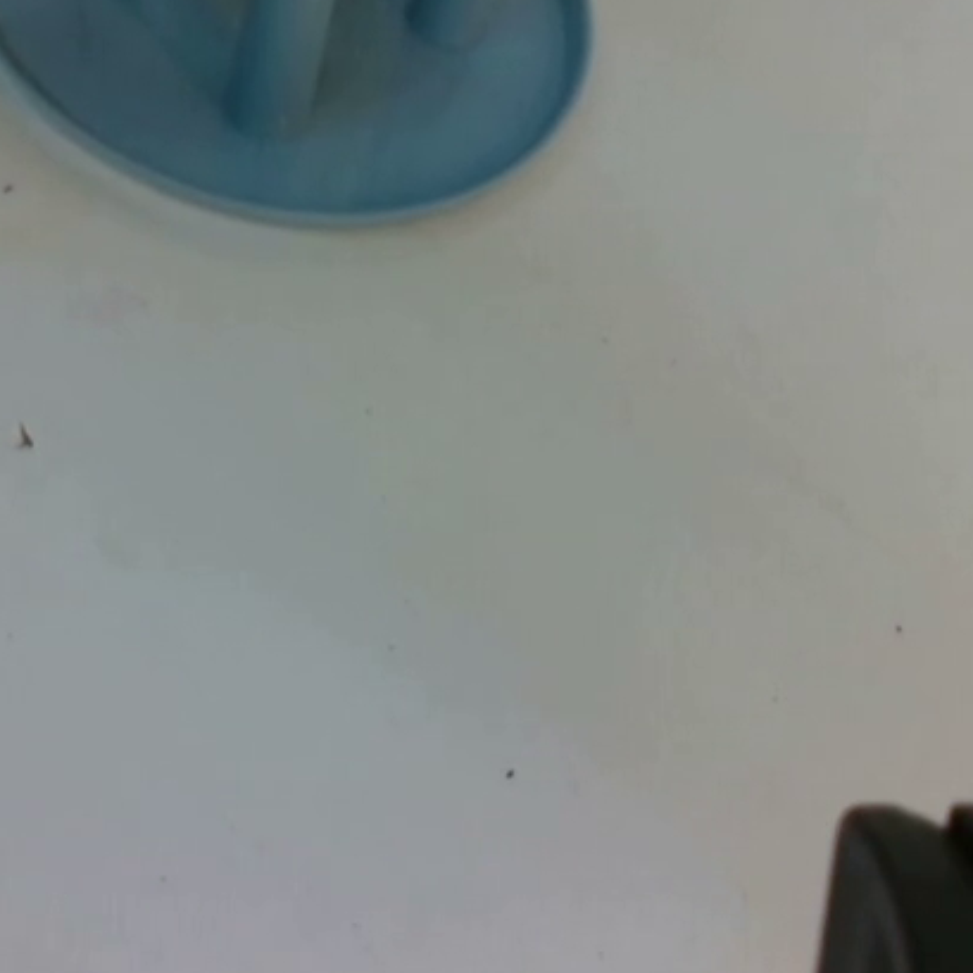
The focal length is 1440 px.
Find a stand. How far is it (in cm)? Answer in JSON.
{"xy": [322, 129], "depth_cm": 40.6}
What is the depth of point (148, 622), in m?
0.332
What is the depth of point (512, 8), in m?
0.445
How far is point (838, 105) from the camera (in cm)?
46.7
